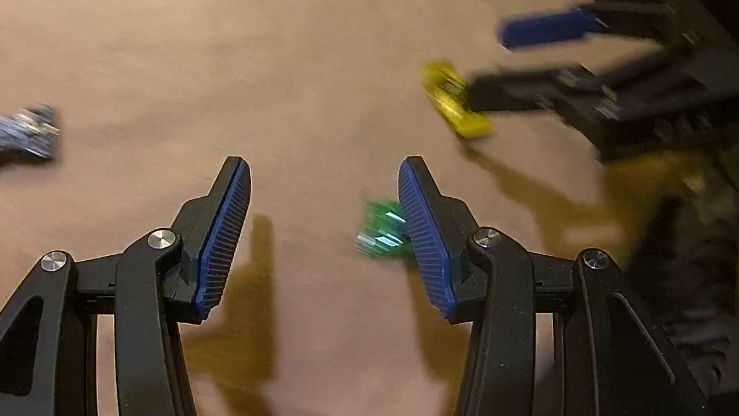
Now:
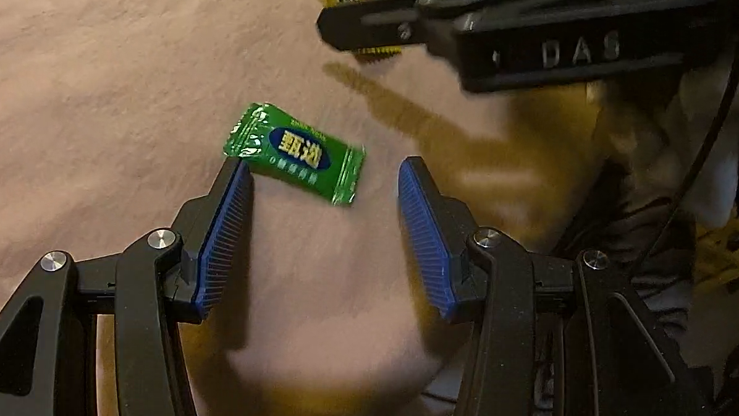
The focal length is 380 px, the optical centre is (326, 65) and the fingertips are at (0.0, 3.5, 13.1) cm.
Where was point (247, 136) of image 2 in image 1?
[383, 222]
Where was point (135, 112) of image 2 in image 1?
[282, 202]
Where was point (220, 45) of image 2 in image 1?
[345, 135]
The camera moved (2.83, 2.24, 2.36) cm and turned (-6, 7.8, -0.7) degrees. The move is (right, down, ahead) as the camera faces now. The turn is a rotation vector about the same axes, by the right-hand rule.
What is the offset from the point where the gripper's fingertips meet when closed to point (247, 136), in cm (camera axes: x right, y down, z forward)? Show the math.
Same point in image 1: (383, 222)
Lens distortion: too large to triangulate
Estimated depth ≈ 12.3 cm
Right of the camera = (x - centre x) × depth / focal length = (247 - 326) × 12.3 / 380 = -2.6 cm
Down from the camera = (y - centre y) × depth / focal length = (136 - 65) × 12.3 / 380 = 2.3 cm
From the fingertips = (right, down, depth) - fingertips = (-2.6, 2.3, 12.3) - (0.0, 3.5, 13.1) = (-2.6, -1.2, -0.8) cm
If I closed now, would that point be between the fingertips? maybe
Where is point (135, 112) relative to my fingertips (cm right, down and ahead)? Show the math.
Same point in image 1: (282, 202)
Lens distortion: too large to triangulate
Estimated depth ≈ 12.3 cm
Right of the camera ≈ -6.8 cm
Down from the camera ≈ 1.7 cm
From the fingertips = (right, down, depth) - fingertips = (-6.8, 1.7, 12.3) - (0.0, 3.5, 13.1) = (-6.8, -1.8, -0.8) cm
If I closed now, would that point be between the fingertips? no
